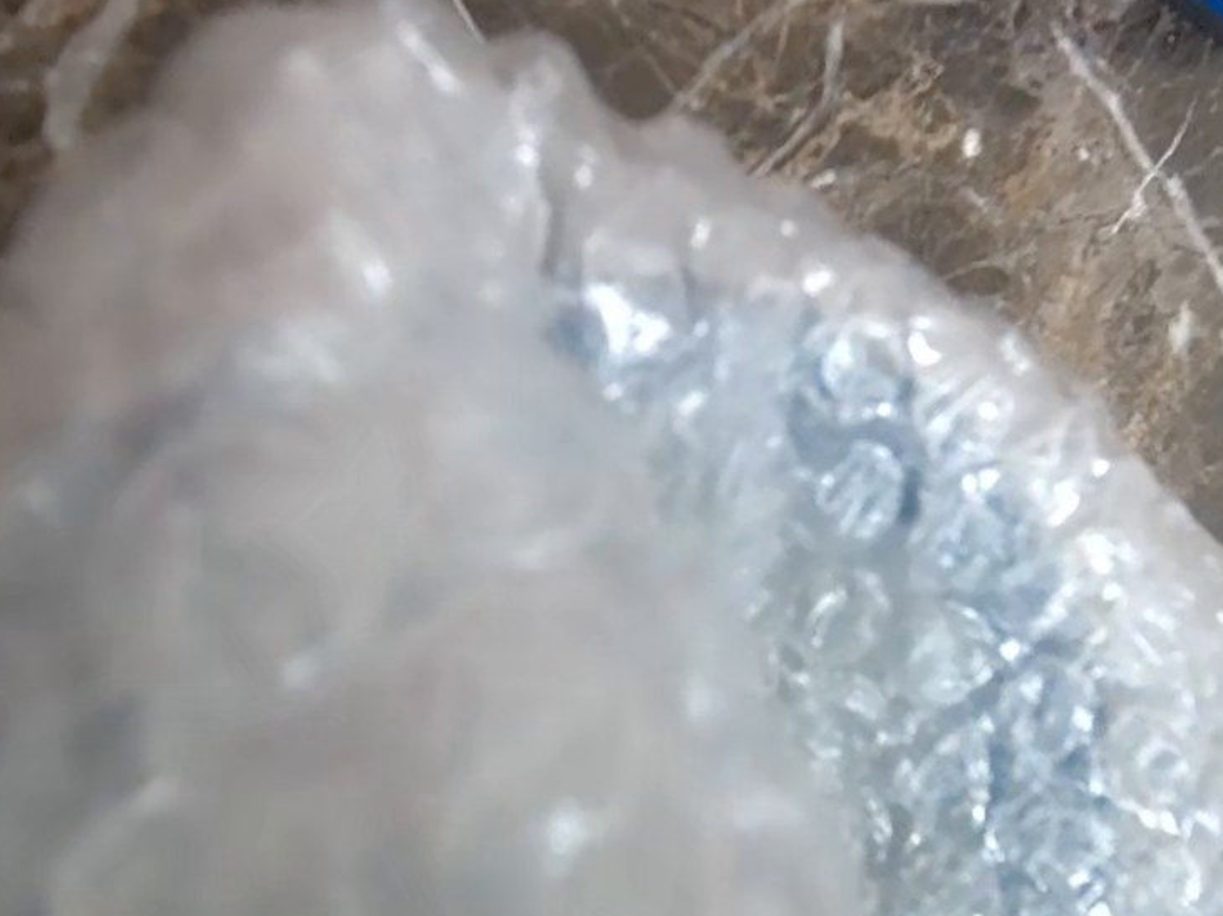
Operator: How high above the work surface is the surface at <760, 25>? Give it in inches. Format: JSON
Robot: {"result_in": 0.0}
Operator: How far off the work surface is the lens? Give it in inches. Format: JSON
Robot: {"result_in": 4.6}
